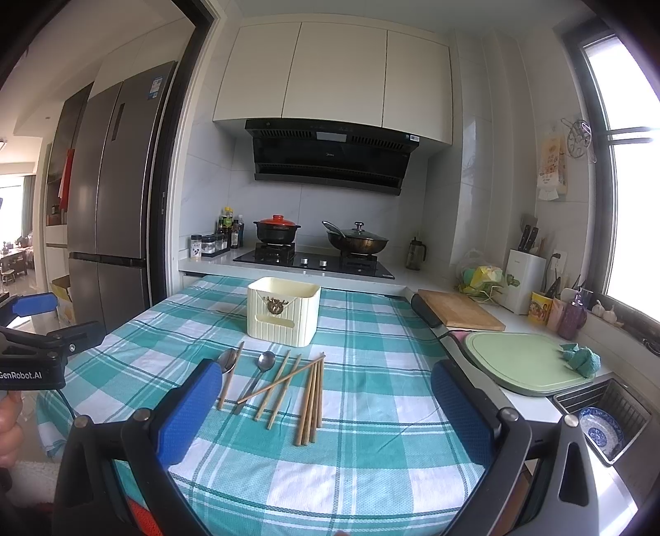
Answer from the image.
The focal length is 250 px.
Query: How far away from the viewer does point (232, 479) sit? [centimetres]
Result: 22.5 centimetres.
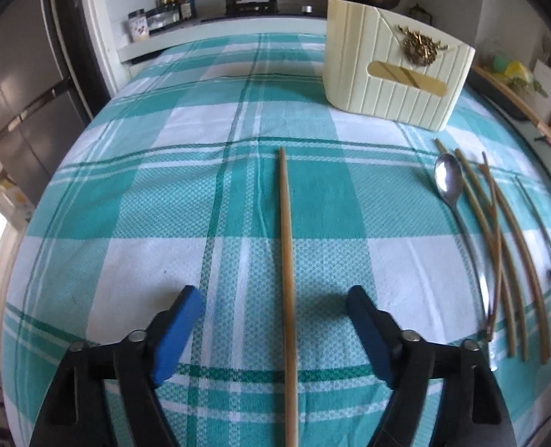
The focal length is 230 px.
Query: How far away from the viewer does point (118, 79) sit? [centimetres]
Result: 46.6 centimetres.
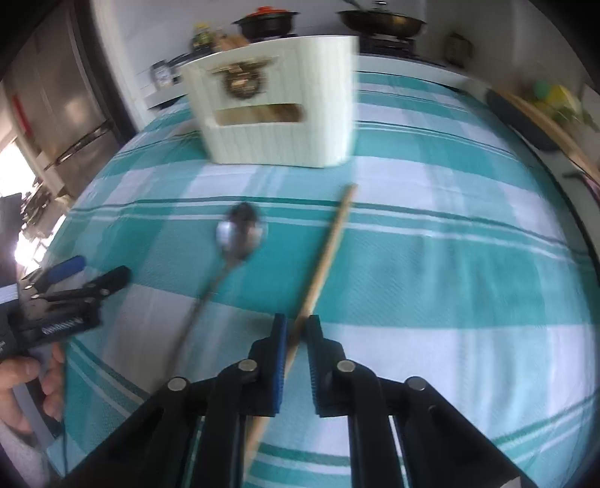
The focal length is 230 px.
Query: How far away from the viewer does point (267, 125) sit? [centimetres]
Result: 18.0 centimetres.
